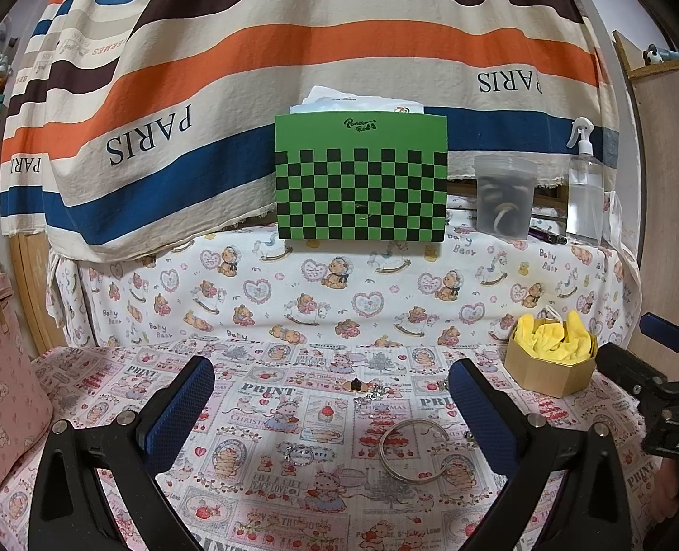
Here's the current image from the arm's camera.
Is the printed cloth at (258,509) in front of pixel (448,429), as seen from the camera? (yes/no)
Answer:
Yes
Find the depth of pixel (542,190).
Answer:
Around 0.413 m
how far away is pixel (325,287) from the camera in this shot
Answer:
Around 0.318 m
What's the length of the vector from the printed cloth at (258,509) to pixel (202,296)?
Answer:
Around 0.276 m
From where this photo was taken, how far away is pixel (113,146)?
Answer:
Around 0.223 m
